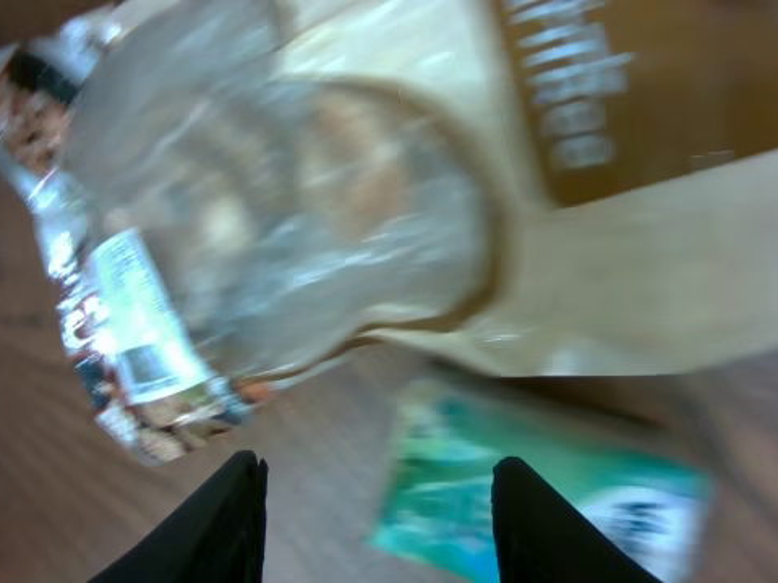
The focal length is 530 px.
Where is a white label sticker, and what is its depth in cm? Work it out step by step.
Position in the image: (161, 366)
Endpoints: (98, 248), (174, 393)
Size in pixels = √((174 - 98)² + (393 - 248)²) = 164 px
Physical size ≈ 4.9 cm
Distance from the camera = focal length · physical size / size in pixels = 530 · 4.9 / 164 = 15.8 cm
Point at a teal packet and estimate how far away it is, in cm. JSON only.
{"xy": [636, 493], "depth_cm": 11.8}
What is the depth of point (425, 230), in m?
0.138
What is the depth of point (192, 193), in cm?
14.3
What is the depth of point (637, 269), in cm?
14.1
